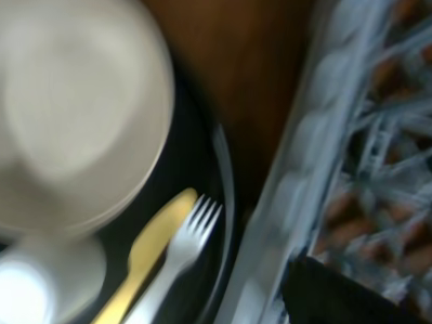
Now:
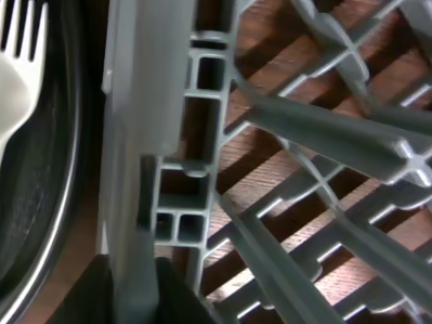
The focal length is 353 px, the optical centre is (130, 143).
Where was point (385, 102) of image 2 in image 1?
[417, 285]
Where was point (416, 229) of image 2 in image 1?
out of view
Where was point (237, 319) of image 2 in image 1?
out of view
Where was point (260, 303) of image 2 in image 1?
out of view
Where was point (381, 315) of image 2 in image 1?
out of view
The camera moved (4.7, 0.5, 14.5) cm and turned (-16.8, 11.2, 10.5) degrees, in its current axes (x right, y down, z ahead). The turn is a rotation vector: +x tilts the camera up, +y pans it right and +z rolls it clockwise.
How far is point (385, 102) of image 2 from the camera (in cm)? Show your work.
Same point in image 1: (417, 285)
Lens distortion: too large to triangulate
Depth by eye: about 15.3 cm
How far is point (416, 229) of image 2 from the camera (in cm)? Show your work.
Same point in image 1: out of view, so can't triangulate
Depth by eye: about 17.1 cm
